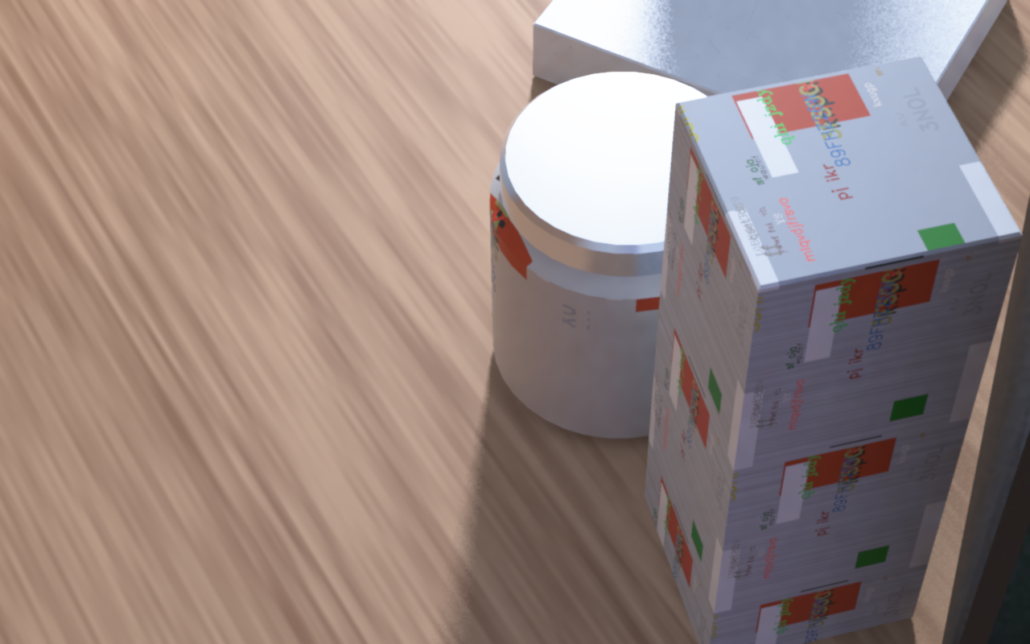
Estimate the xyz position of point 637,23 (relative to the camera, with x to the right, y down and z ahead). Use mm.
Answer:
(49, -120, 793)

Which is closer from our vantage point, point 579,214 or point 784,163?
point 784,163

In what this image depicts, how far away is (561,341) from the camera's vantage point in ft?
2.161

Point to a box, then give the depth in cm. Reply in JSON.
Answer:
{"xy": [817, 348], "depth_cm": 52.1}

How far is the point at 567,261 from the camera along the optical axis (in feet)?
2.073

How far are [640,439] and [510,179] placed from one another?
11.5 cm

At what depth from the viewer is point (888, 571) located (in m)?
0.623

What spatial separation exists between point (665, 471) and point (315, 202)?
20.5cm

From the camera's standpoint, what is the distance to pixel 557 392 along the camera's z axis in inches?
26.82

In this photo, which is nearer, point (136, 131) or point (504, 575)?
point (504, 575)

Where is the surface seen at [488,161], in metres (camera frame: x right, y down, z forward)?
(-0.011, -0.064, 0.786)

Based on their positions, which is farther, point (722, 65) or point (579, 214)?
point (722, 65)

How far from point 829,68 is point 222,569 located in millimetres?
308

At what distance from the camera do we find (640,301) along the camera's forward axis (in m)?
0.635

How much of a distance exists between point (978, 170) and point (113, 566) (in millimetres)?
321

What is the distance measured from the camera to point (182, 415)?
0.707 meters

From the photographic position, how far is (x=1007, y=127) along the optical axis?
2.611 ft

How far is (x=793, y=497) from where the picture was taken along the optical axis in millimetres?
574
